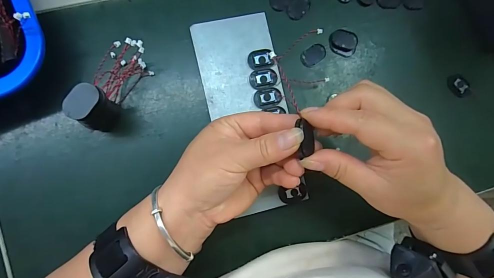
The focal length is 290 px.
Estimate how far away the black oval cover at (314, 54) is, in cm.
30.8
